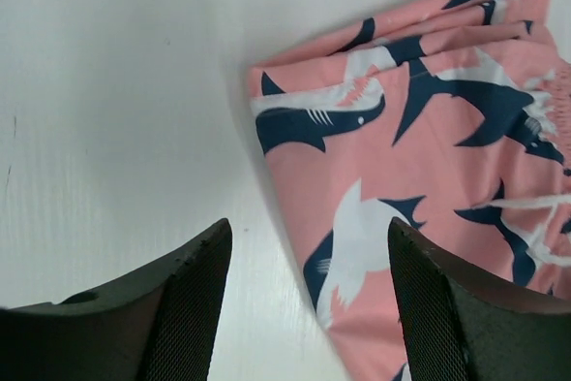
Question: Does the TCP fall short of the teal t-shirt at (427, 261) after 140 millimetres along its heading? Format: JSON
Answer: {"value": null}

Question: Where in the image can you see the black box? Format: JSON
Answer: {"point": null}

Question: What's the z-distance of the shorts at (435, 139) from the camera in mm? Format: JSON
Answer: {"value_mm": 261}

